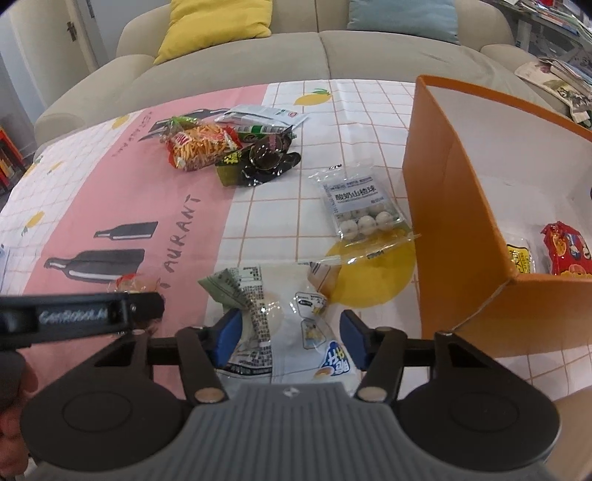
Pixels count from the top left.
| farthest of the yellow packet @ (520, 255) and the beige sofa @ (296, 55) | the beige sofa |
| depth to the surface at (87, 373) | 5 centimetres |
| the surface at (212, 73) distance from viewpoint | 57 centimetres |
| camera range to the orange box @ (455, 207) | 14 centimetres |
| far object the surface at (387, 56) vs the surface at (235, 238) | the surface at (387, 56) |
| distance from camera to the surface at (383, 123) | 35 centimetres |
